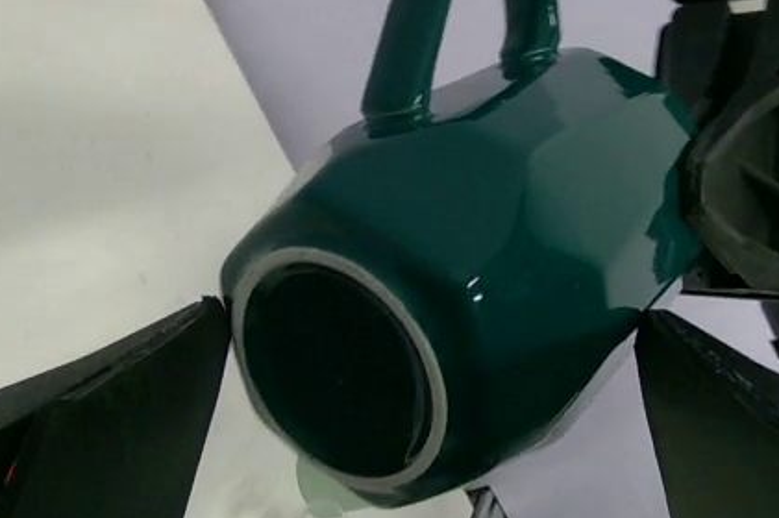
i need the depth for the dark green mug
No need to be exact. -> 11 centimetres.
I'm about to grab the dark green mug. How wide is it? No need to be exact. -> 7 centimetres.
